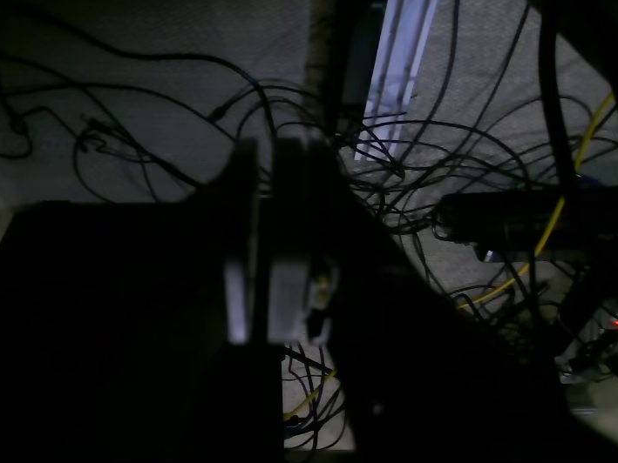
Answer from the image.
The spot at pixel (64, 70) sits 54.3 cm from the camera.
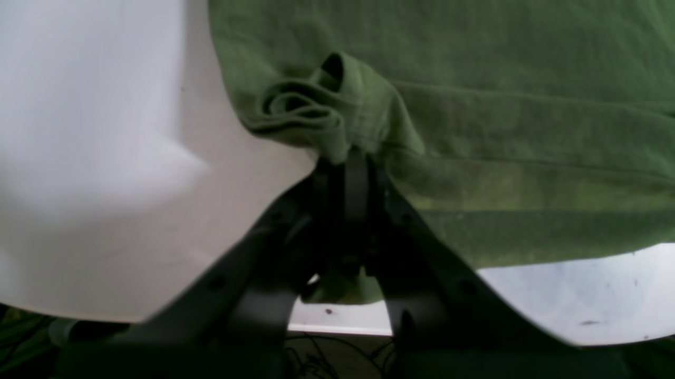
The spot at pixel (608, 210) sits 11.7 cm from the camera.
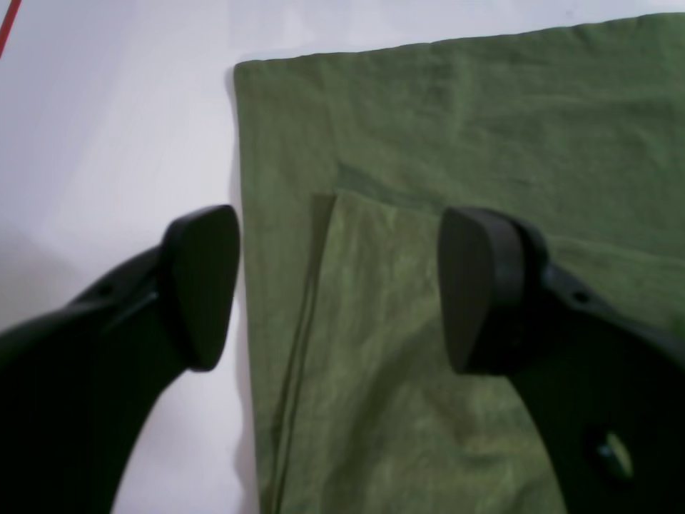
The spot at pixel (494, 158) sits 22.7 cm from the camera.
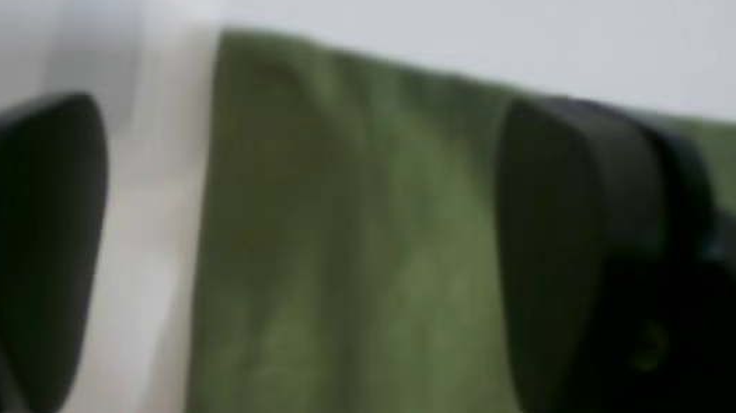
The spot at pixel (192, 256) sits 14.1 cm from the camera.
